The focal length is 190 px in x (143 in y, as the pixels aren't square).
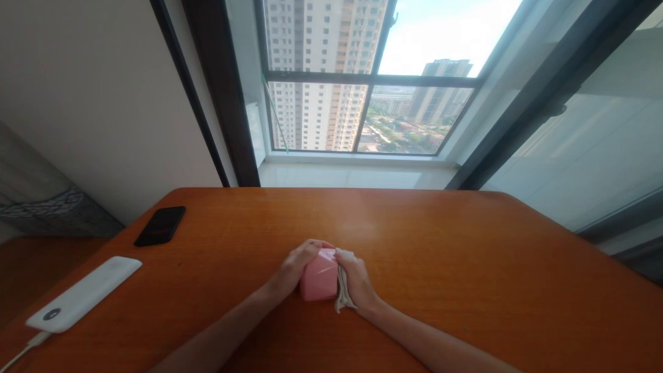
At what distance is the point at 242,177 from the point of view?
76.0 centimetres

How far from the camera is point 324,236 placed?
1.630 feet

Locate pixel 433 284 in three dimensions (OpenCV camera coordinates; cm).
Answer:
(20.3, 26.1, 41.5)

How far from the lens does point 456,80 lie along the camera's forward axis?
1944 millimetres

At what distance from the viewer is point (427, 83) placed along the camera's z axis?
2.000 meters

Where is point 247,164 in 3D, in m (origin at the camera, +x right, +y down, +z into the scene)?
(-0.332, -0.116, 0.726)

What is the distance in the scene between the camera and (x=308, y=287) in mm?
304

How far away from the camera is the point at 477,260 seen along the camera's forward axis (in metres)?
0.473

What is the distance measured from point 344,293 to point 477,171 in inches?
34.23

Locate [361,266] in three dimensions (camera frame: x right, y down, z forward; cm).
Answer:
(5.0, 18.0, 33.9)

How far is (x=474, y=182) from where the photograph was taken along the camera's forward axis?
0.915m

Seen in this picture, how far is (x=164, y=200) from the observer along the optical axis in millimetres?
597

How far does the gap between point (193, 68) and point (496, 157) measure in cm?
105.8

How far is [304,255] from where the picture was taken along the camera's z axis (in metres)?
0.322

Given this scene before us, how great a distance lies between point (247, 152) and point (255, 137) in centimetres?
140.6

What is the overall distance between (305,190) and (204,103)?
0.455 meters
